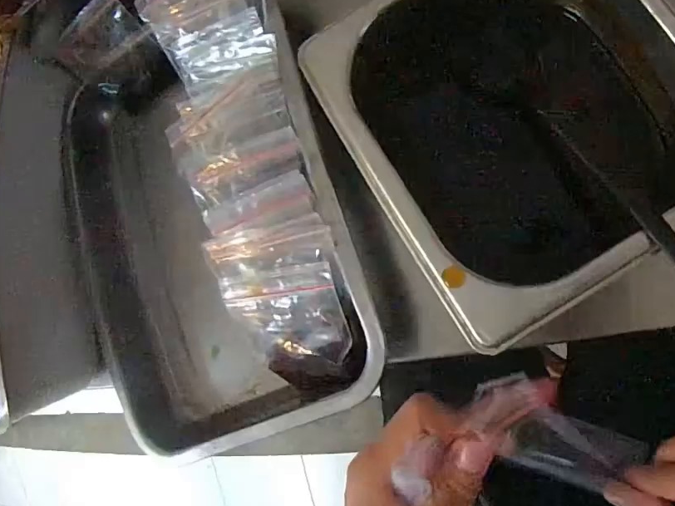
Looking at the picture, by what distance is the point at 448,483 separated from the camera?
210 mm

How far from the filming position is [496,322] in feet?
0.657

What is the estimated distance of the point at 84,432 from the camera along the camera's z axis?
1.686 metres

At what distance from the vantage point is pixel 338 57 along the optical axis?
23.6 centimetres

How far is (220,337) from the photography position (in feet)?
1.171

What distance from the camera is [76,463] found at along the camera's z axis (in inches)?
60.10

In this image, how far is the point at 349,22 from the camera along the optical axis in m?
0.239
